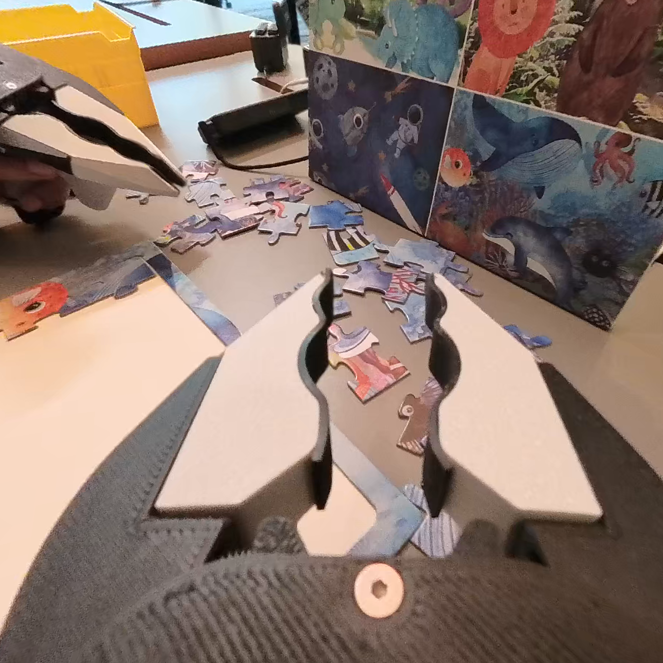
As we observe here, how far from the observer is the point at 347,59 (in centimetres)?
30.3

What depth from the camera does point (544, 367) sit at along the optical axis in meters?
0.087

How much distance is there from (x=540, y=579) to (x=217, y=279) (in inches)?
11.35

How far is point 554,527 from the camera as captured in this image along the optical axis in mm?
59

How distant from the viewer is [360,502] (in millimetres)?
189

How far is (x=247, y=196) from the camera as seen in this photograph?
38.9 centimetres

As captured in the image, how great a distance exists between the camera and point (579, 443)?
0.069m

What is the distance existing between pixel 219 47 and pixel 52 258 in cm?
61.7

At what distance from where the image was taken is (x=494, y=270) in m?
0.283

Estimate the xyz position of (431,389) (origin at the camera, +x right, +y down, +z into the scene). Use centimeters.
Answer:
(5.8, 3.2, 22.4)

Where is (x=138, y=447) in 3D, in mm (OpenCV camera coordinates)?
(-34, 20, 78)

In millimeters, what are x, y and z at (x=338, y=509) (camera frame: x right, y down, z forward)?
(5, 80, 188)

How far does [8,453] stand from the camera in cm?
22.7

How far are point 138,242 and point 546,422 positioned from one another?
0.350m

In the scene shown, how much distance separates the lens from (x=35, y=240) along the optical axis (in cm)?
36.3
